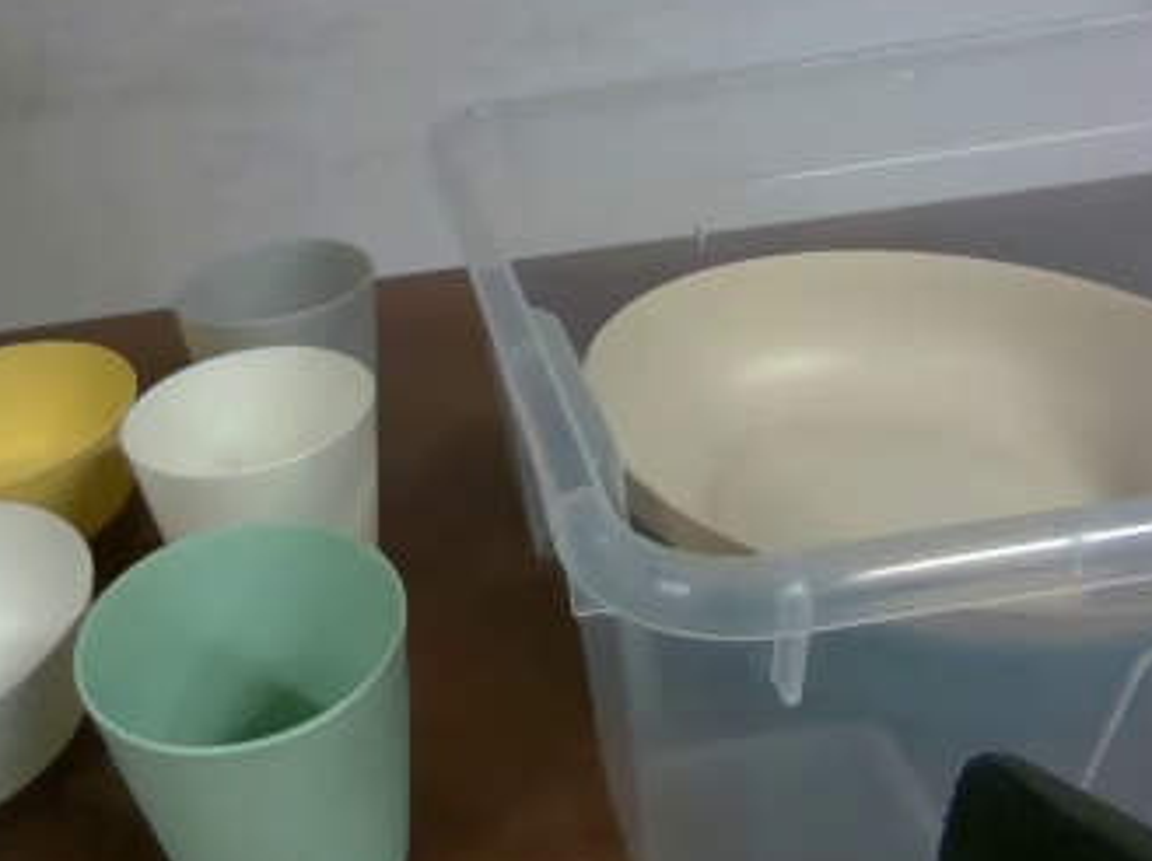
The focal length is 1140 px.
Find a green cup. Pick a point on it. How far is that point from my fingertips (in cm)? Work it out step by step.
Where the fingertips would meet: at (404, 821), depth ≈ 9.5 cm
Green cup: at (243, 656), depth ≈ 29.6 cm
Ahead = object depth − fingertip depth = 29.6 − 9.5 = 20.1 cm
Right of the fingertips ≈ -4.4 cm
Down from the fingertips ≈ 2.8 cm
Distance = √(ahead² + right² + down²) = √(20.1² + (-4.4)² + 2.8²) = 20.8 cm
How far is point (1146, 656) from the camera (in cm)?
18.7
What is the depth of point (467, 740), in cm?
31.9
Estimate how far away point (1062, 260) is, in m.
0.439
